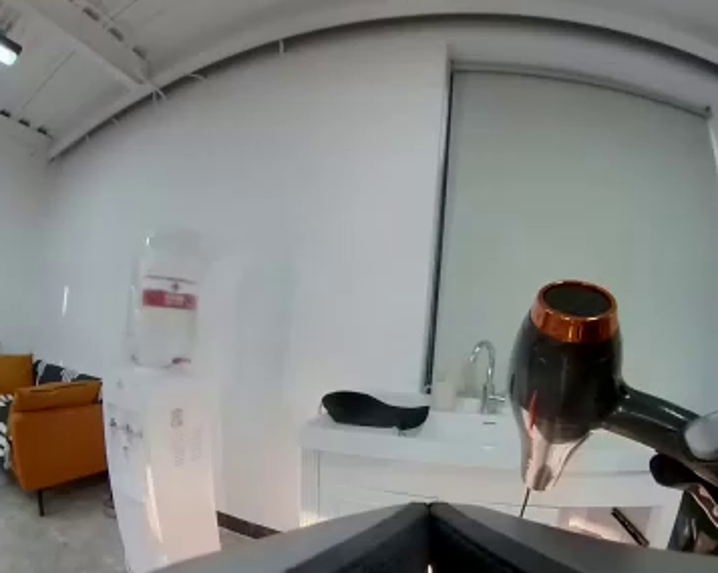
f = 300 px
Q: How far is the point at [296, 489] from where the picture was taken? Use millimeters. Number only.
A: 1132
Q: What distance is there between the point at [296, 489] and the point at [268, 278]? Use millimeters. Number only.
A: 934
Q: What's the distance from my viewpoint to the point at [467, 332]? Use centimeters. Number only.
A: 119.7
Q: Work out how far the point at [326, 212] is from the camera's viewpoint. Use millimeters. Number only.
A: 1383
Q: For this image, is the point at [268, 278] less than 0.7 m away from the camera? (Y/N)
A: N
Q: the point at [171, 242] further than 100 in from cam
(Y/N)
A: N
